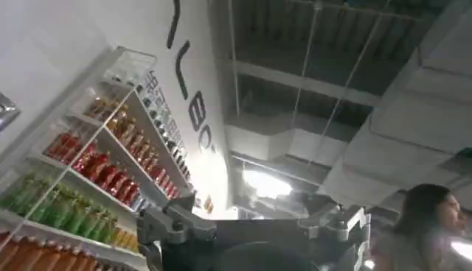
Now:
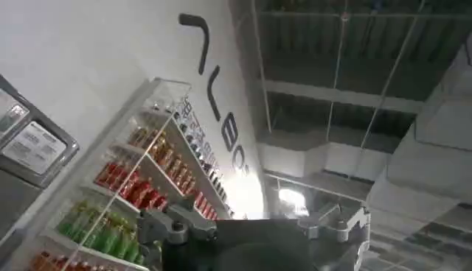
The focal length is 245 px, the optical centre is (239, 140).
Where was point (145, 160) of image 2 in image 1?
[103, 134]
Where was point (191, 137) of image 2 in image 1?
[155, 113]
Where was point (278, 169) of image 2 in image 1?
[244, 152]
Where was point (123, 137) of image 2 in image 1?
[78, 107]
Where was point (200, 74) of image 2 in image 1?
[169, 48]
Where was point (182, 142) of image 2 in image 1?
[145, 117]
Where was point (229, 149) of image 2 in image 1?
[196, 129]
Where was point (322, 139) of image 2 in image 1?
[288, 125]
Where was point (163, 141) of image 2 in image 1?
[124, 115]
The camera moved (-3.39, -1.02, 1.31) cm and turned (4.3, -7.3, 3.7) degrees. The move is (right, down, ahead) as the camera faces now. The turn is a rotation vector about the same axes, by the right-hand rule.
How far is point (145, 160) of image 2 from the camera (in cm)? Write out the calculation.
In image 1: (103, 134)
Lens distortion: small
With the camera's turn undone = (103, 134) rotated by (-4.3, 7.3, -3.7) degrees = (142, 160)
Shift in x = 142 − 145 = -3 px, too small to triangulate
Depth by eye ≈ 170.3 cm
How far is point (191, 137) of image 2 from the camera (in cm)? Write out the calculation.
In image 1: (155, 113)
Lens distortion: small
With the camera's turn undone = (155, 113) rotated by (-4.3, 7.3, -3.7) degrees = (188, 136)
Shift in x = 188 − 191 = -3 px, too small to triangulate
Depth by eye ≈ 208.1 cm
